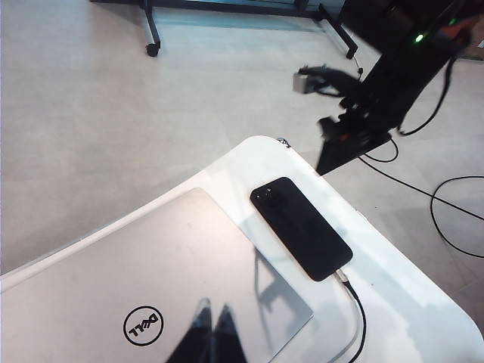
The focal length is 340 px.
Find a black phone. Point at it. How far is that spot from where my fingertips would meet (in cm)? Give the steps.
Where the fingertips would meet: at (214, 320), depth ≈ 9.5 cm
Black phone: at (302, 227), depth ≈ 49.6 cm
Forward = object depth - fingertip depth = 49.6 - 9.5 = 40.1 cm
Right of the fingertips ≈ 8.8 cm
Down from the fingertips ≈ 2.7 cm
Distance = sqrt(forward^2 + right^2 + down^2) = sqrt(40.1^2 + 8.8^2 + 2.7^2) = 41.1 cm
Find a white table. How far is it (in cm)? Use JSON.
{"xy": [423, 302], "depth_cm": 48.1}
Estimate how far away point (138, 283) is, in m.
0.384
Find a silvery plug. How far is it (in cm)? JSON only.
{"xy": [345, 275], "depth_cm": 47.2}
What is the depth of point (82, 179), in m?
1.248
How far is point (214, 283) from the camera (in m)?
0.405
